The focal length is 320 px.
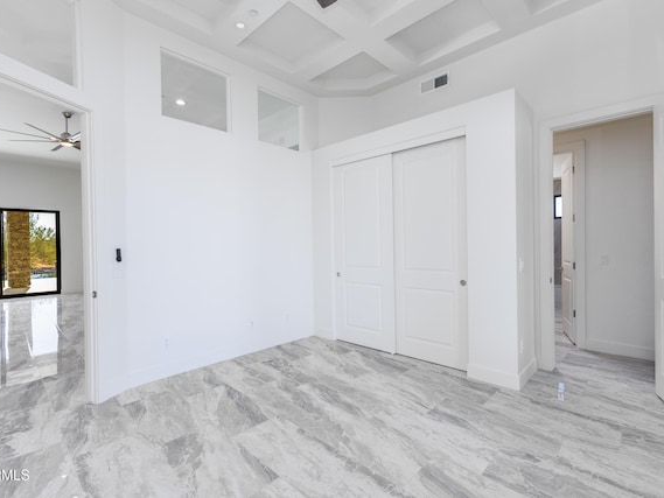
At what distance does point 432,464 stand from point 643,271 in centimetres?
346

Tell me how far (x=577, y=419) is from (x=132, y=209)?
13.2 feet

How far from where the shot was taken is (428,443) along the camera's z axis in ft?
7.09

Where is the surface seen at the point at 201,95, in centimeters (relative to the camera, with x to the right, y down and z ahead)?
(-147, -173, 357)

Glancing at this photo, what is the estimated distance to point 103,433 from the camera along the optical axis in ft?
7.30

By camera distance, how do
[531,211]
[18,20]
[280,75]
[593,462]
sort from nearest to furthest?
[593,462]
[18,20]
[531,211]
[280,75]

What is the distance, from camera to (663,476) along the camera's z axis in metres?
1.88

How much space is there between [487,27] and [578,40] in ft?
2.78

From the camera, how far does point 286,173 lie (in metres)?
4.36

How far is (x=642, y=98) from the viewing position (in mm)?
2913

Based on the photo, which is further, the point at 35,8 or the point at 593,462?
the point at 35,8

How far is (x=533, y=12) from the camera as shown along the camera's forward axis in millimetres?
3193

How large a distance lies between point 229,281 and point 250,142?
5.60 feet

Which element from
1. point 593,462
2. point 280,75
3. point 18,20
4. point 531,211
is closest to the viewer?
point 593,462

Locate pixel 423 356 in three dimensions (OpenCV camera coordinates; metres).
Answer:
(1.01, 1.20, 3.66)

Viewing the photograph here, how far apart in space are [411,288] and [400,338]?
62 centimetres

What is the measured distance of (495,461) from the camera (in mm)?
1989

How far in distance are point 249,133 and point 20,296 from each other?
27.5 feet

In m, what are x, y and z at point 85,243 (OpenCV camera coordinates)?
(-2.07, -0.05, 2.63)

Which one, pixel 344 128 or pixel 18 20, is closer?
pixel 18 20

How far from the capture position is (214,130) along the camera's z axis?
3.57 meters

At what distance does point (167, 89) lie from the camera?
10.7ft

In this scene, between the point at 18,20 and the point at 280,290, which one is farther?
the point at 280,290
